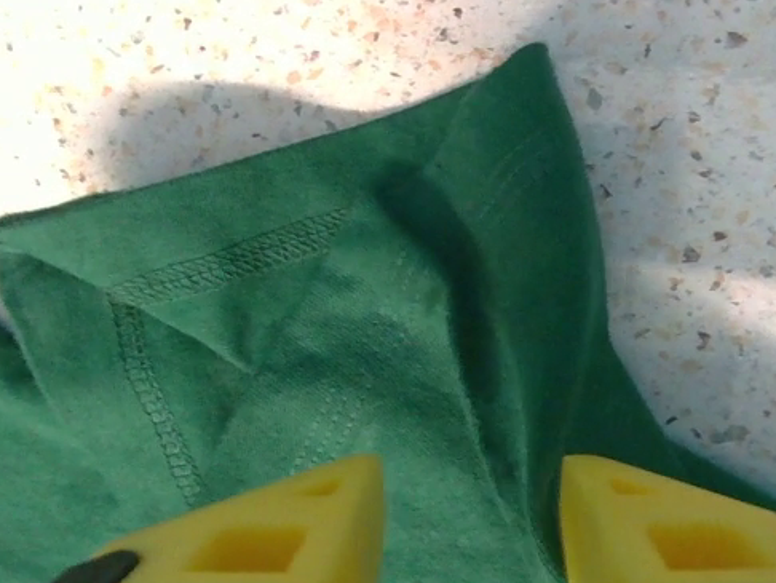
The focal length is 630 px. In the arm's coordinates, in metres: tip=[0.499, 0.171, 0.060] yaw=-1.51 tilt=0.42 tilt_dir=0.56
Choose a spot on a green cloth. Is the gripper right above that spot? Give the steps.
Green cloth: pixel (384, 286)
Going straight down, the gripper lands at: (501, 418)
Error right in the picture: about -0.024 m
Error up in the picture: about 0.024 m
Picture right, in the arm's axes = (cos(yaw), sin(yaw)) = (cos(-1.51), sin(-1.51)) = (0.061, -0.998)
Picture up, in the arm's axes = (-sin(yaw), cos(yaw)) = (0.998, 0.061)
Move = error right * picture right + error up * picture up = -0.024 * (0.061, -0.998) + 0.024 * (0.998, 0.061) = (0.022, 0.025) m
Target = tip + move = (0.499, 0.171) + (0.022, 0.025) = (0.521, 0.196) m
Distance to move = sqrt(0.022^2 + 0.025^2) = 0.033 m
Lined up (within 0.02 m)? 0.033 >= 0.02, so no
